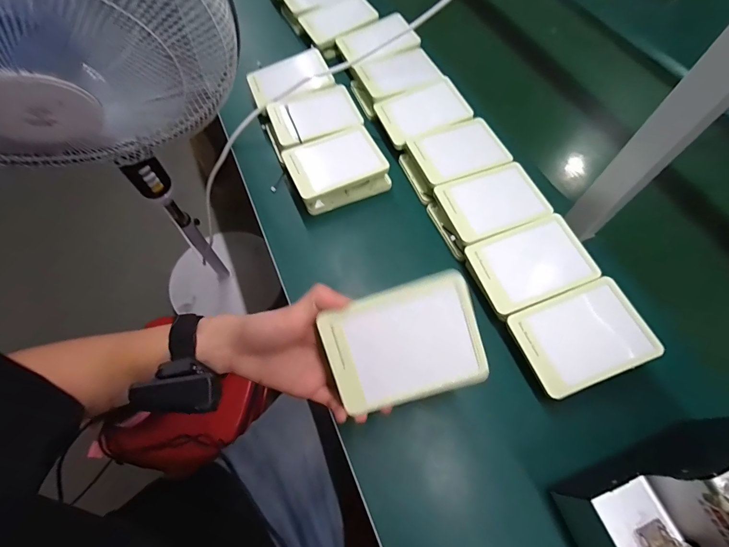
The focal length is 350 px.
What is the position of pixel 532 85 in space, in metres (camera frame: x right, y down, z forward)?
(0.313, -0.351, 0.652)

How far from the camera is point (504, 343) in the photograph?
433 millimetres

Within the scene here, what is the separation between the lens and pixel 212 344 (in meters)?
0.33

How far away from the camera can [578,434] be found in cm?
37.3

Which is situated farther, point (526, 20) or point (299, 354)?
point (526, 20)

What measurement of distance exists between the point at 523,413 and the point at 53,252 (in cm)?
88.5

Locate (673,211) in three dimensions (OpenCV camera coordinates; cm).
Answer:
(53.3, -10.6, 60.4)

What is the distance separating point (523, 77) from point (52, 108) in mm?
712

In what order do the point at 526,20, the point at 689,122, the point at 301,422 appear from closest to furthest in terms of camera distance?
1. the point at 689,122
2. the point at 301,422
3. the point at 526,20

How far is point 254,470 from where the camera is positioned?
1.556ft

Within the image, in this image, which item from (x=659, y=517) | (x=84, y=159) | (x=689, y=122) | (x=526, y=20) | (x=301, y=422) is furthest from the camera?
(x=526, y=20)

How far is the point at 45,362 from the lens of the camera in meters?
0.33

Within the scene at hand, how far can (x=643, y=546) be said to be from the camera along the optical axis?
10.90 inches

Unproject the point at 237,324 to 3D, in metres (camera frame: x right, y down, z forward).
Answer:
(-0.120, 0.048, 0.330)

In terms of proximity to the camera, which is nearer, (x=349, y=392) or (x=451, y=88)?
(x=349, y=392)

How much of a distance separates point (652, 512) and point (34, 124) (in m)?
0.66

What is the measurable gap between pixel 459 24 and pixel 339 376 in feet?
2.39

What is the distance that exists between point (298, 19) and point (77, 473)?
3.101 ft

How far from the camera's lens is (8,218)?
0.58m

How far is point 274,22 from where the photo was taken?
102.1 cm

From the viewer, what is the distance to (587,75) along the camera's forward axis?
0.66m

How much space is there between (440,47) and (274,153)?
0.38m

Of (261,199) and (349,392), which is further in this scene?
(261,199)
